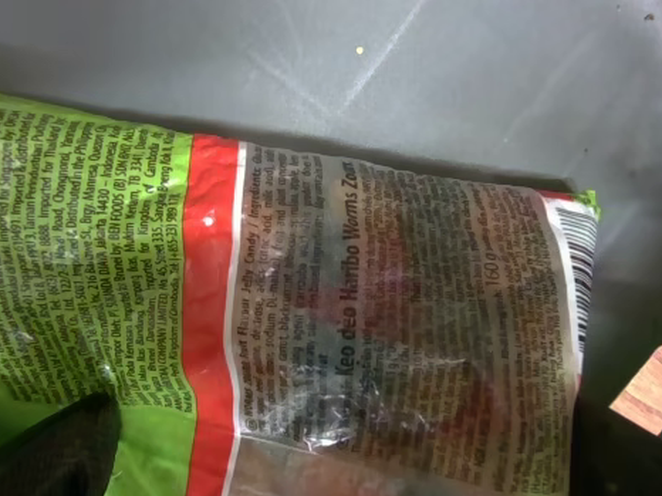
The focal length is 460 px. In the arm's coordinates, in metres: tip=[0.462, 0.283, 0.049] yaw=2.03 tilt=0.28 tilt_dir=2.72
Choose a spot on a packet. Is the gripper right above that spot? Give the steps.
Packet: at (317, 306)
Where the gripper would land: (328, 421)
Gap right in the picture ≈ -0.003 m
Gap up in the picture ≈ 0.028 m
Picture right, in the arm's axes = (cos(yaw), sin(yaw)) = (cos(2.03), sin(2.03)) = (-0.443, 0.896)
Picture up, in the arm's axes = (-sin(yaw), cos(yaw)) = (-0.896, -0.443)
Move = gap right * picture right + gap up * picture up = -0.003 * (-0.443, 0.896) + 0.028 * (-0.896, -0.443) = (-0.024, -0.015) m
New position = tip + move = (0.462, 0.283) + (-0.024, -0.015) = (0.438, 0.268) m
Length of the move = sqrt((-0.024)^2 + (-0.015)^2) = 0.028 m
Lined up (within 0.02 m)? 0.028 >= 0.02, so no
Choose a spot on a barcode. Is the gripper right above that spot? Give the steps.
Barcode: at (578, 222)
Where the gripper would land: (328, 421)
Gap right in the picture ≈ 0.053 m
Gap up in the picture ≈ 0.040 m
Picture right, in the arm's axes = (cos(yaw), sin(yaw)) = (cos(2.03), sin(2.03)) = (-0.443, 0.896)
Picture up, in the arm's axes = (-sin(yaw), cos(yaw)) = (-0.896, -0.443)
Move = gap right * picture right + gap up * picture up = 0.053 * (-0.443, 0.896) + 0.040 * (-0.896, -0.443) = (-0.059, 0.030) m
New position = tip + move = (0.462, 0.283) + (-0.059, 0.030) = (0.403, 0.313) m
Length of the move = sqrt((-0.059)^2 + 0.030^2) = 0.066 m
Lined up (within 0.02 m)? 0.066 >= 0.02, so no
